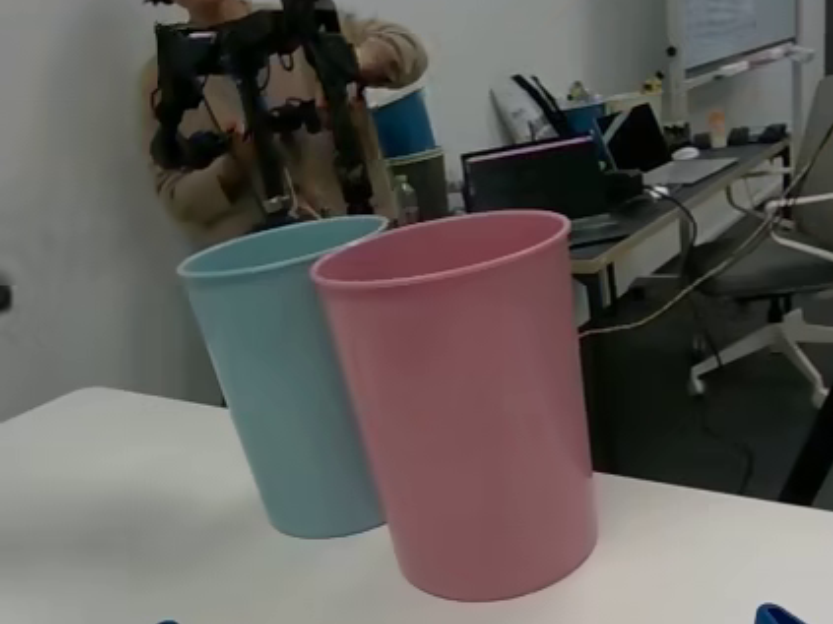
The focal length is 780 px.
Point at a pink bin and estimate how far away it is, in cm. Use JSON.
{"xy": [463, 374], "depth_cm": 43.6}
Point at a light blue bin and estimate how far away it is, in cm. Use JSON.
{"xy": [270, 343], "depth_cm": 54.3}
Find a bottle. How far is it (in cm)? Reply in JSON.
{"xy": [404, 203], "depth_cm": 167.4}
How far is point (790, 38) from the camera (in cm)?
403.1
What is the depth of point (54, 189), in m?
1.464
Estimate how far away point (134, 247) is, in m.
1.594
